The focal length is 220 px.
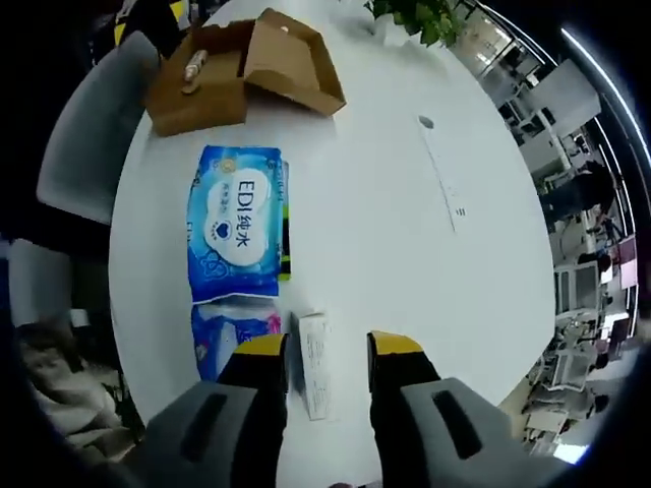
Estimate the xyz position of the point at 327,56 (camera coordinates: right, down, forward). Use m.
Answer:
(0.001, -0.370, 0.311)

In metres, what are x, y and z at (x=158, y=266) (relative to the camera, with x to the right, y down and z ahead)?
(-0.219, 0.034, 0.215)

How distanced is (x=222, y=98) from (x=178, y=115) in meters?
0.075

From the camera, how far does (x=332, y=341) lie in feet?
0.806

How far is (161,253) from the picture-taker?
0.720 ft

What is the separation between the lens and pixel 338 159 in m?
0.306

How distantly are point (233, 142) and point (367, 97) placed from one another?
28.0 cm

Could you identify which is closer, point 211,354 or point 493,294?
point 211,354

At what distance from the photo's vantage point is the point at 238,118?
270 mm

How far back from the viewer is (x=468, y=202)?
1.167 ft

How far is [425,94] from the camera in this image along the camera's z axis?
42.3cm

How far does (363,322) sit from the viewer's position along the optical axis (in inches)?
10.21

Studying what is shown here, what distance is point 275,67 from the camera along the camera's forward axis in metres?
0.252

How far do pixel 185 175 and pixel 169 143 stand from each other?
0.082 m

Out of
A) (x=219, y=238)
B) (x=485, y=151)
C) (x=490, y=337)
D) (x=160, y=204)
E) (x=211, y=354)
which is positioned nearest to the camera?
(x=211, y=354)

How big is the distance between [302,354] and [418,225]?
24.9 cm

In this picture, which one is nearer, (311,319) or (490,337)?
(311,319)

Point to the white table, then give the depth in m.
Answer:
(386, 203), 0.306 m

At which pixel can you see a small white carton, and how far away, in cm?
(315,363), 17.9 cm
